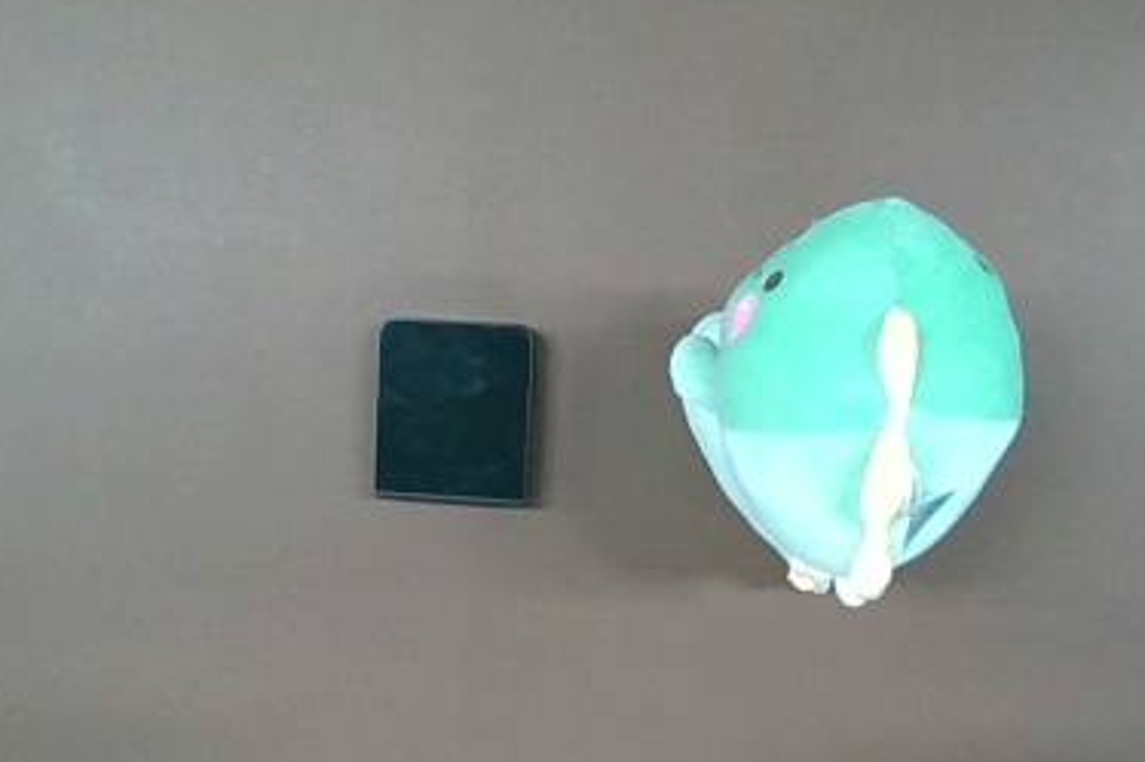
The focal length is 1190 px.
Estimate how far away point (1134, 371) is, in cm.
53.6
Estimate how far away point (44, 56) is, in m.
0.543
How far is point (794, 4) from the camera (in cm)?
51.9
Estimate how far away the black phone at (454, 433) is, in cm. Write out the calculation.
Physical span ≈ 8.4 cm
Endpoints: (451, 504), (459, 323)
Span in the image = √((459 - 451)² + (504 - 323)²) = 181 px
Depth = focal length · physical span / span in the image = 1190 · 8.4 / 181 = 55.2 cm
